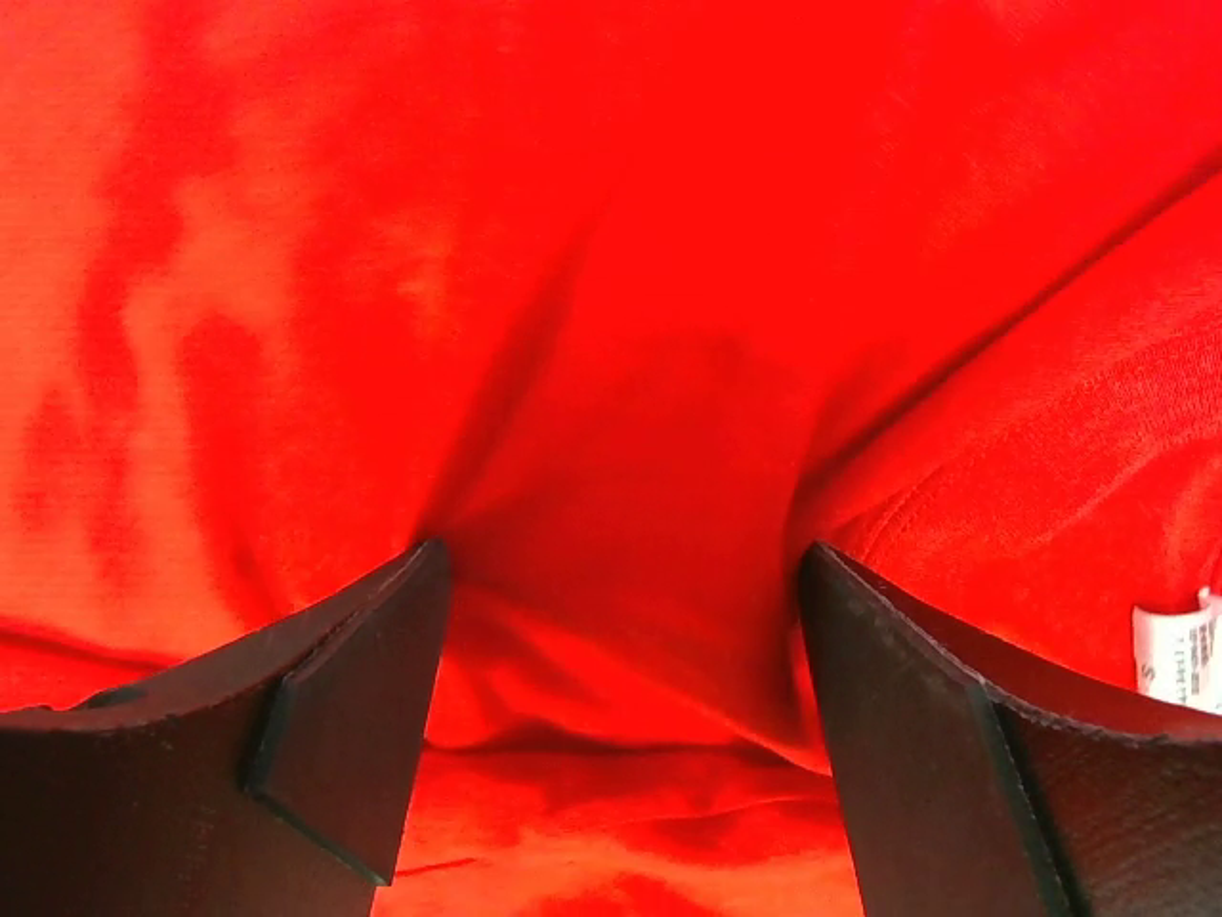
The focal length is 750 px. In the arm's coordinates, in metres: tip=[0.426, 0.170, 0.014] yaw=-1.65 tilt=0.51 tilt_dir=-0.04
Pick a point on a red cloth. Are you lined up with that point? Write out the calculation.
Red cloth: at (611, 383)
Going straight down, the gripper lands at: (619, 560)
Gap right in the image ≈ -0.001 m
Gap up in the image ≈ 0.037 m
Image right, in the arm's axes = (cos(yaw), sin(yaw)) = (cos(-1.65), sin(-1.65)) = (-0.079, -0.997)
Image up, in the arm's axes = (-sin(yaw), cos(yaw)) = (0.997, -0.079)
Move = gap right · image right + gap up · image up = -0.001 · (-0.079, -0.997) + 0.037 · (0.997, -0.079) = (0.037, -0.002) m
New position = tip + move = (0.426, 0.170) + (0.037, -0.002) = (0.463, 0.168) m
Distance to move = √(0.037² + (-0.002)²) = 0.037 m
Lined up (within 0.02 m)? 0.037 ≥ 0.02, so no
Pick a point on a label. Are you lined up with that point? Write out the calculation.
Label: at (1180, 660)
Going straight down, the gripper lands at: (619, 560)
Gap right in the image ≈ 0.112 m
Gap up in the image ≈ -0.017 m
Image right, in the arm's axes = (cos(yaw), sin(yaw)) = (cos(-1.65), sin(-1.65)) = (-0.079, -0.997)
Image up, in the arm's axes = (-sin(yaw), cos(yaw)) = (0.997, -0.079)
Move = gap right · image right + gap up · image up = 0.112 · (-0.079, -0.997) + (-0.017) · (0.997, -0.079) = (-0.026, -0.110) m
New position = tip + move = (0.426, 0.170) + (-0.026, -0.110) = (0.400, 0.060) m
Distance to move = √((-0.026)² + (-0.110)²) = 0.113 m
Lined up (within 0.02 m)? 0.113 ≥ 0.02, so no
